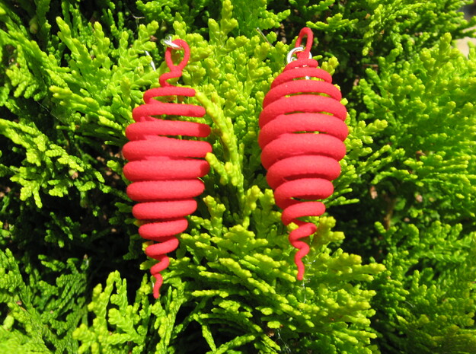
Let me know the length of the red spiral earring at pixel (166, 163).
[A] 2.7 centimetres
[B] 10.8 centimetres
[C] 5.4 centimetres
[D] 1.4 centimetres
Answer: [C] 5.4 centimetres
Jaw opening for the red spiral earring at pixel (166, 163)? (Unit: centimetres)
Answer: 1.7 centimetres
